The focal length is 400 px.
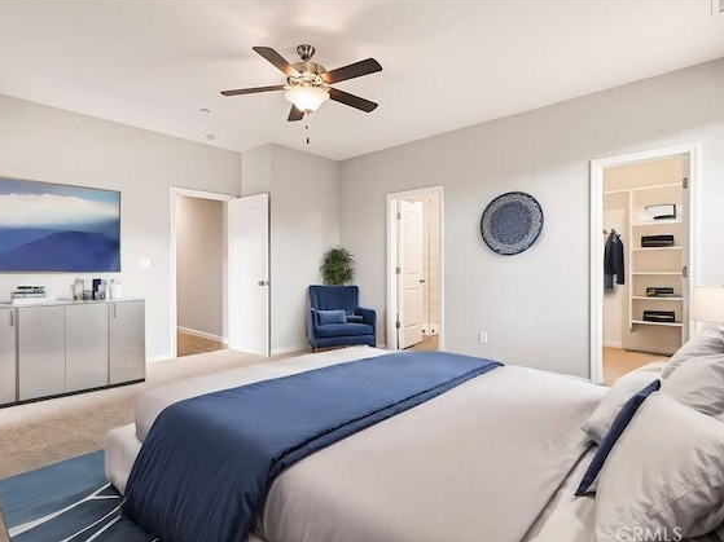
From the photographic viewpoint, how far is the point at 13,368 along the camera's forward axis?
3.42 m

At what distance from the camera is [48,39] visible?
2.84 meters

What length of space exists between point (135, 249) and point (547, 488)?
4857 millimetres

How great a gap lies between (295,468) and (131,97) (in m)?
4.02

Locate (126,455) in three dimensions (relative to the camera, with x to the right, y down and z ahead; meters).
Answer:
(-1.16, 0.91, 1.94)

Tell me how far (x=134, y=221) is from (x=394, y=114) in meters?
3.27

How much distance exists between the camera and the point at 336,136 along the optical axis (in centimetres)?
509

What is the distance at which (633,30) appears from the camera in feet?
9.45

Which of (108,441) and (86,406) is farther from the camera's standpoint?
(86,406)

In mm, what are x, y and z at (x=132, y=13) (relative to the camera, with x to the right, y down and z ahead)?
(-1502, -1687, 2581)

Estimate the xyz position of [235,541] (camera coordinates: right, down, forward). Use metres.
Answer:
(-0.38, 0.82, 1.20)

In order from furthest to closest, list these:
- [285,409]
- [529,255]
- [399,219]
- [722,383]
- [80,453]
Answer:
[399,219] > [529,255] > [80,453] > [285,409] > [722,383]

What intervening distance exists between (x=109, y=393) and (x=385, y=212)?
3.88 m

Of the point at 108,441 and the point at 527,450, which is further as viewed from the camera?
the point at 108,441

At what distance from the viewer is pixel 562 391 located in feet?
6.62

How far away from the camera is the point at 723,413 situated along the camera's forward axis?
1.17 metres

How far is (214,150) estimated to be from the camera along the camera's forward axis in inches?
216

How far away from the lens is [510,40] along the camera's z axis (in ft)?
9.73

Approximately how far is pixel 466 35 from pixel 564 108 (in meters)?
1.77

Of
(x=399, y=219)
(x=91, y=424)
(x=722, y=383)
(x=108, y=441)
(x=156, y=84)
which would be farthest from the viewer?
(x=399, y=219)

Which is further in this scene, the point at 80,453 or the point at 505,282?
the point at 505,282

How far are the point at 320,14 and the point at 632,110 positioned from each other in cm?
297

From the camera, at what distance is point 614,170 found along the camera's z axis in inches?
228
